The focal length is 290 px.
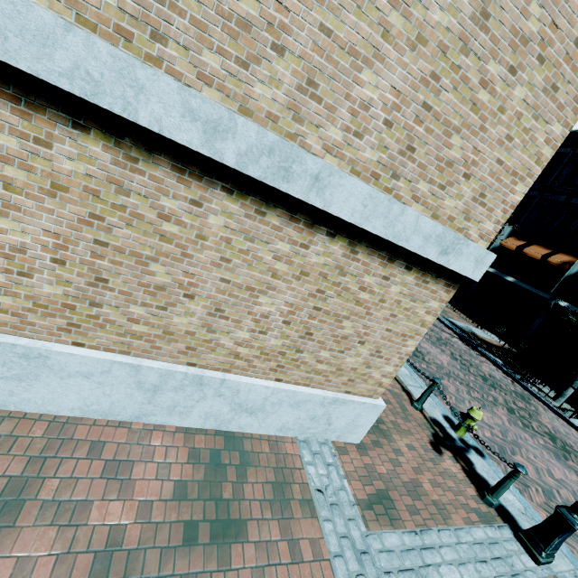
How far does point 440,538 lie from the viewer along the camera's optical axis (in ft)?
12.6

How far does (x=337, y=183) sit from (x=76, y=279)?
8.54ft

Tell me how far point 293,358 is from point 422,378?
20.7 ft

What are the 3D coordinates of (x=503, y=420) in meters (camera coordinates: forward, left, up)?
(8.36, -6.20, -3.80)

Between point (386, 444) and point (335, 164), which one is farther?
point (386, 444)

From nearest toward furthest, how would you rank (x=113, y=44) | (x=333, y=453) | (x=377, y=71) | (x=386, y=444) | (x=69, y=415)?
(x=113, y=44) < (x=377, y=71) < (x=69, y=415) < (x=333, y=453) < (x=386, y=444)

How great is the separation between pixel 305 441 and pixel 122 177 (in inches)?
160

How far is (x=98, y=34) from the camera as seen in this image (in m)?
2.00

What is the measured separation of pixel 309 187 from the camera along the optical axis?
2707 mm

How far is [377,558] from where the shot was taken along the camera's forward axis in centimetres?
327

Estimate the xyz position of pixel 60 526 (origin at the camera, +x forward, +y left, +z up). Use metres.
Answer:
(2.43, 1.92, -1.99)

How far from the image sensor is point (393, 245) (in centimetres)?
334

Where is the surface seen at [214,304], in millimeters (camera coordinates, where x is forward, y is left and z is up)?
(3141, 810, -172)

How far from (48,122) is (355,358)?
3.96 meters

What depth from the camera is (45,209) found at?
238cm

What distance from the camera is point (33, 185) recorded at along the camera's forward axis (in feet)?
7.52

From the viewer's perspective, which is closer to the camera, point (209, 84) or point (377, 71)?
point (209, 84)

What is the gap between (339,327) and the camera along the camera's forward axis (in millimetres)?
3705

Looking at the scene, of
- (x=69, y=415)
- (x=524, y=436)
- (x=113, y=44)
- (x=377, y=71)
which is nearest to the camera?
(x=113, y=44)

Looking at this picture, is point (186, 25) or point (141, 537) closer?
point (186, 25)

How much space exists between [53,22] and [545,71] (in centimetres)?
418

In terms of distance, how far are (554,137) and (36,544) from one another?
622 cm

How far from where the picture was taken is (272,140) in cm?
246
